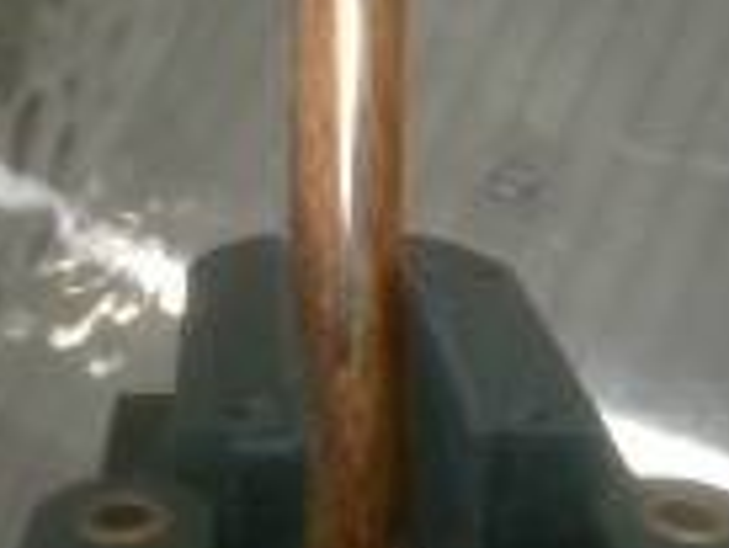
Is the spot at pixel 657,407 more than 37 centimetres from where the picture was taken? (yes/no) no
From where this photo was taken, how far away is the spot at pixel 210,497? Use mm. 73 millimetres
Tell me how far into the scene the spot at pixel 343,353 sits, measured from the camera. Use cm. 9.1 centimetres
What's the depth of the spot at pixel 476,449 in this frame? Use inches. 3.0 inches
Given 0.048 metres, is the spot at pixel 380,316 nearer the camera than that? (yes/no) no
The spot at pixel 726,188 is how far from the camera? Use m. 0.220 metres
